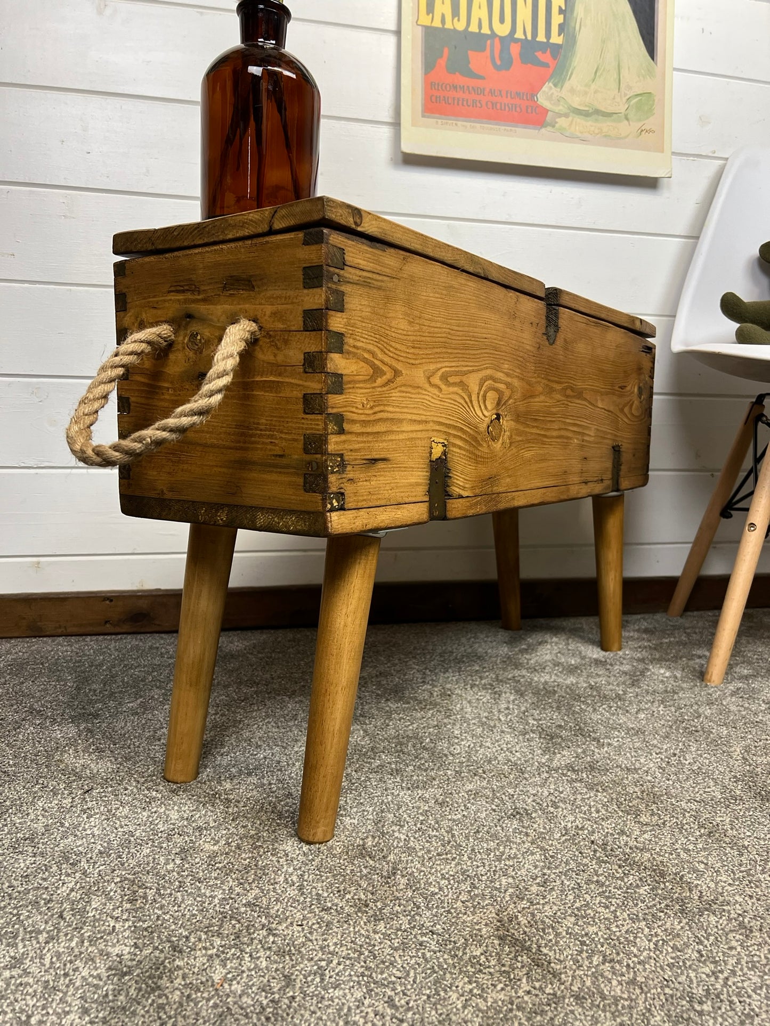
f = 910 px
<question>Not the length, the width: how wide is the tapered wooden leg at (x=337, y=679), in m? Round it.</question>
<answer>0.04 m</answer>
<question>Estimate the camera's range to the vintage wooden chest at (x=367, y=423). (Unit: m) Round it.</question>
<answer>0.79 m</answer>
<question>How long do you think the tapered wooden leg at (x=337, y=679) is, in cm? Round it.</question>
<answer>28 cm</answer>
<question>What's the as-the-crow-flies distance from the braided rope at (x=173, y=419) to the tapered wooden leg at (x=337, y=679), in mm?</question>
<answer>270 mm</answer>
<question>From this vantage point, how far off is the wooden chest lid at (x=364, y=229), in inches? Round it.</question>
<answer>30 in</answer>
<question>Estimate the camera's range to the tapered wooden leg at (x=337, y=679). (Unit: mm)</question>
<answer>817 mm</answer>
